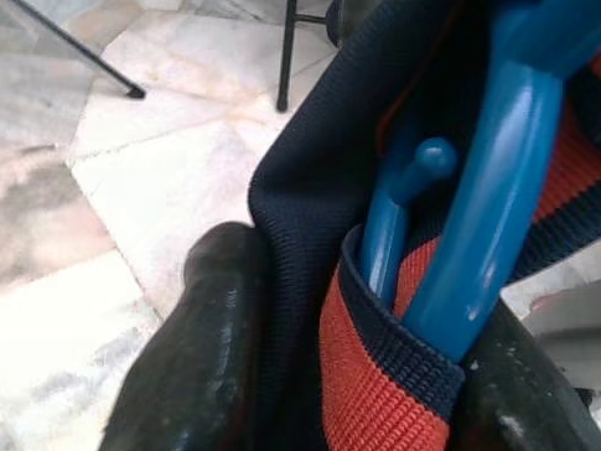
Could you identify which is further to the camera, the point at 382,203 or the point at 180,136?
the point at 180,136

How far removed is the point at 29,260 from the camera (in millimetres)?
859

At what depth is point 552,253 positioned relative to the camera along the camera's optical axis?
0.066 meters

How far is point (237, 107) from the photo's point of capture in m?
1.033

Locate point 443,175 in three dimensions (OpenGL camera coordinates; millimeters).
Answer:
(19, 7, -67)

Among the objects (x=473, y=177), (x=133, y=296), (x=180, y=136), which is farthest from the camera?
(x=180, y=136)

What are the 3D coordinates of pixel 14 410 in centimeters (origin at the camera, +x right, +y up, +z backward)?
(-43.6, -28.2, -73.7)

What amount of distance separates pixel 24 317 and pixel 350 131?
880mm

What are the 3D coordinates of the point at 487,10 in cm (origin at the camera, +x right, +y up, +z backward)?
(2.3, 2.6, -6.2)

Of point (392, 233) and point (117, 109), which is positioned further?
point (117, 109)

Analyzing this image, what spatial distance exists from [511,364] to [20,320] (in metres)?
0.904

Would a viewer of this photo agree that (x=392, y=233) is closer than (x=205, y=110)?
Yes

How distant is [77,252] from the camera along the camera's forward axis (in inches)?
34.20

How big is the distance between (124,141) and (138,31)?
1.037ft

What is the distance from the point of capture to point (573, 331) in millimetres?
365

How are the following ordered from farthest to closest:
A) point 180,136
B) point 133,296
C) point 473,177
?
point 180,136 > point 133,296 > point 473,177

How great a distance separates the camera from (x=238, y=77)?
42.22 inches

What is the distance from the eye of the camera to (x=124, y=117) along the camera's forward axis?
101.7 cm

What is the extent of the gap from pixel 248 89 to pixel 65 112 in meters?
0.385

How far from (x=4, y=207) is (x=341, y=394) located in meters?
1.017

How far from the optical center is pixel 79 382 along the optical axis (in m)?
0.760

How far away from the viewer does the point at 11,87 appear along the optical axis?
105.4cm

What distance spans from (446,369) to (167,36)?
3.953 feet
